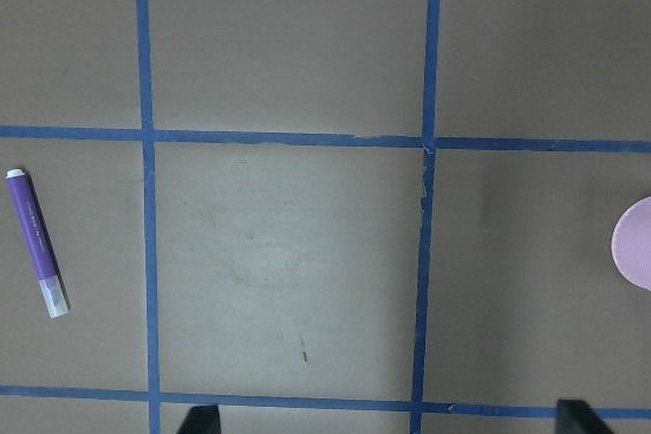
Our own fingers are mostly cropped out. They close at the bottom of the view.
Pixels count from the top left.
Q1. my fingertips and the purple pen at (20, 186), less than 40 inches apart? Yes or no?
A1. Yes.

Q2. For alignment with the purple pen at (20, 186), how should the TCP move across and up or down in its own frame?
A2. 11.5 inches left, 1.9 inches up.

